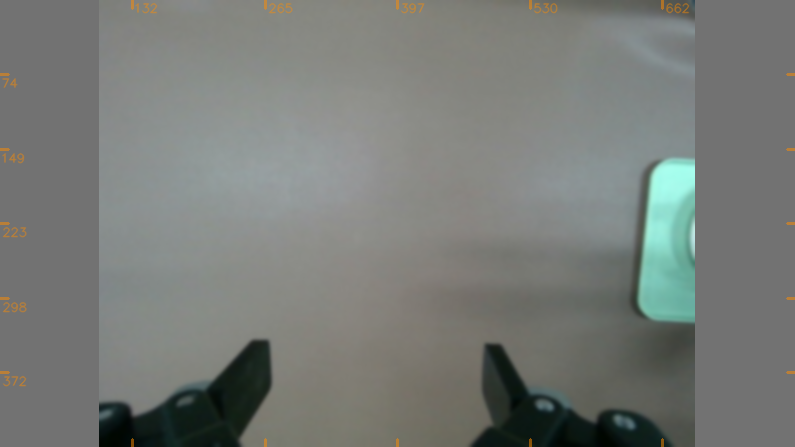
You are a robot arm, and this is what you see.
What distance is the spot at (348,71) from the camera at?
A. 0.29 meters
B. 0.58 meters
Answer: B
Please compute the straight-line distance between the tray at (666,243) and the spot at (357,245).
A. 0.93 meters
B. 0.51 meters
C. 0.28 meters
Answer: B
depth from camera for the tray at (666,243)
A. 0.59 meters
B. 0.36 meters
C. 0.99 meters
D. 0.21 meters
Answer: A
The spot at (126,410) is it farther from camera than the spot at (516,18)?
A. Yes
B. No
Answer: B
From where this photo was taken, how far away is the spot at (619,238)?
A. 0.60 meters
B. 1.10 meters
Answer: A
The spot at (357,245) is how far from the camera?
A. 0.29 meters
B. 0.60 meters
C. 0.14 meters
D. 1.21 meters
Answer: B
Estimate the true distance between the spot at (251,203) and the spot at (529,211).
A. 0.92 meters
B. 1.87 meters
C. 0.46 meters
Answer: C
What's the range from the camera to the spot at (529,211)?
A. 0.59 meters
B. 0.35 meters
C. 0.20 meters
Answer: A
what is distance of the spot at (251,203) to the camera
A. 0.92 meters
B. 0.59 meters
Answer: B
